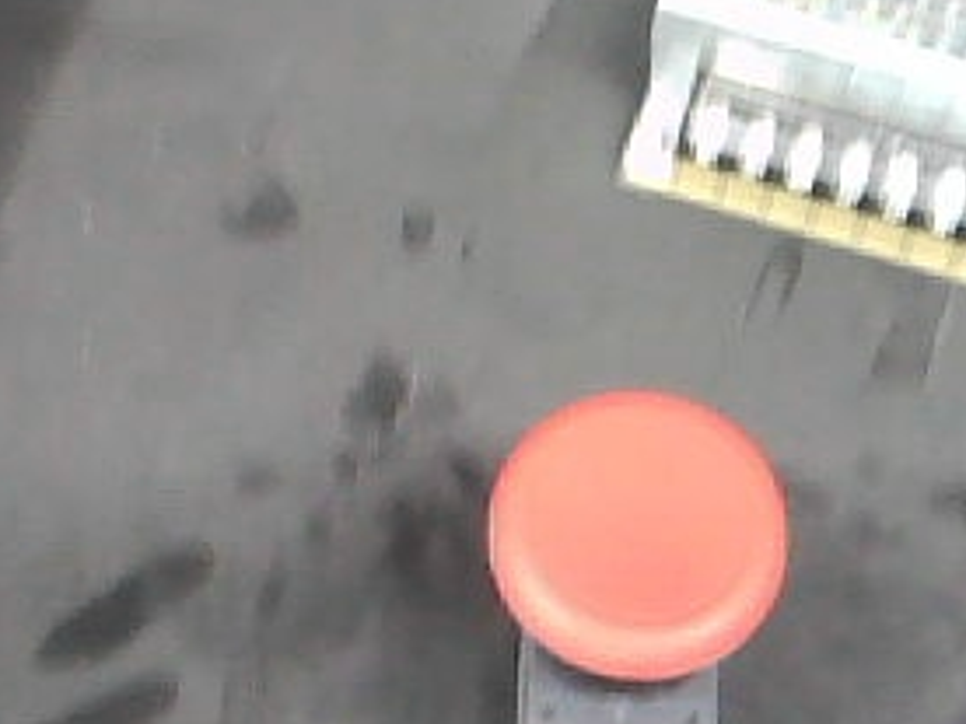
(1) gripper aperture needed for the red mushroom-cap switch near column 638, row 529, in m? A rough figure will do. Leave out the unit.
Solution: 0.04
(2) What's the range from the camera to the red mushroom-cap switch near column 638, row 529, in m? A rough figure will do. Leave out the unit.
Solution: 0.22
